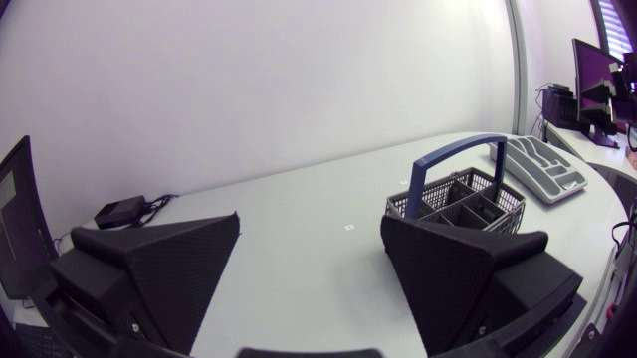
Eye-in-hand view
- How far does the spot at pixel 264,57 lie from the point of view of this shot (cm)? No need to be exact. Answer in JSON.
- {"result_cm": 67}
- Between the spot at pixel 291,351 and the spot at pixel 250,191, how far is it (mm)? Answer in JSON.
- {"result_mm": 529}
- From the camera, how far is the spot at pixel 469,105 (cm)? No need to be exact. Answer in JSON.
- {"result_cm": 89}
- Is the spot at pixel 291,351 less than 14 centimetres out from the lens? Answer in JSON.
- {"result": false}
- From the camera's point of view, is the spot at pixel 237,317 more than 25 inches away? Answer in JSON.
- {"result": false}
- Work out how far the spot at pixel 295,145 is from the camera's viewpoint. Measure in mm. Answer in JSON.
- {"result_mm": 793}
